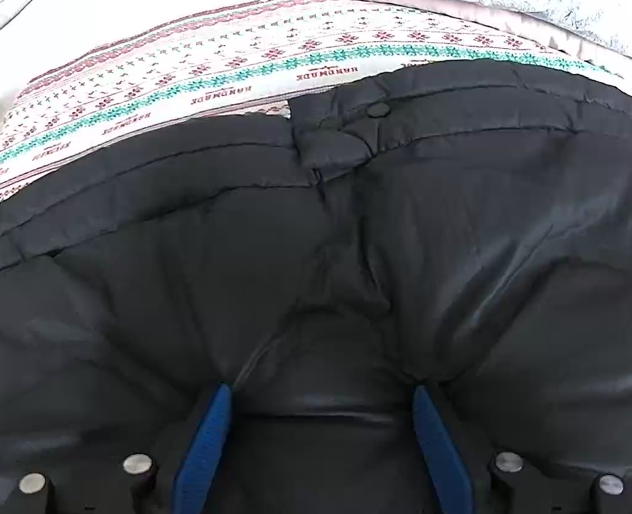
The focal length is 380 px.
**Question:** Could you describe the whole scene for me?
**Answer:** A black, padded garment with a shiny finish is spread out and fills most of the view. Behind it is white fabric with red and green patterned bands, along with some paler cloth at the top. Two gripper fingers with blue inner pads reach in from the bottom edge.

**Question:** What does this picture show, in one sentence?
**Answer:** A robot gripper with blue-padded fingers is positioned over a puffy black garment laid on patterned fabric.

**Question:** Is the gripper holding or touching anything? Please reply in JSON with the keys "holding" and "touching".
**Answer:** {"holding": null, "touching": "unclear"}

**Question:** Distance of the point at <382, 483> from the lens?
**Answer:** Depth: 9.4 cm.

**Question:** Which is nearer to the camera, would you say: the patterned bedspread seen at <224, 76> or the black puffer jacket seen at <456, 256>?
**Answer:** Going with the black puffer jacket.

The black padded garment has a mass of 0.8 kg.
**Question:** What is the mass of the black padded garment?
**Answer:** 0.8 kg

